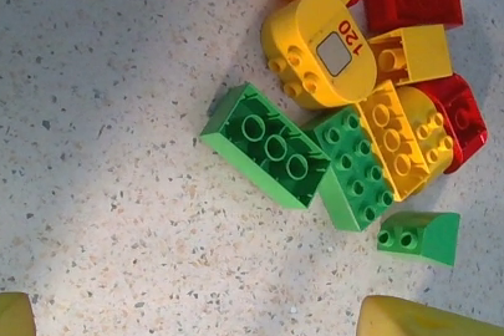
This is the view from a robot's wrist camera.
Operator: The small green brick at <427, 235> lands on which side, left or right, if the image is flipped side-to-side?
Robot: Left.
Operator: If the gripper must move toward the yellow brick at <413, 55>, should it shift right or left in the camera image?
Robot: Right.
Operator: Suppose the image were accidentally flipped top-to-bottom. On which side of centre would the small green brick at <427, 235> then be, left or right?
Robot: Right.
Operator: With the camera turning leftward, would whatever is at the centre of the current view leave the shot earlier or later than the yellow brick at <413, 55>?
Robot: Later.
